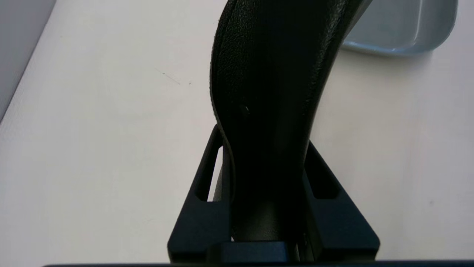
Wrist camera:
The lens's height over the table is 0.21 m.
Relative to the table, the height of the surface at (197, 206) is 0.13 m.
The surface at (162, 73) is 0.00 m above the table.
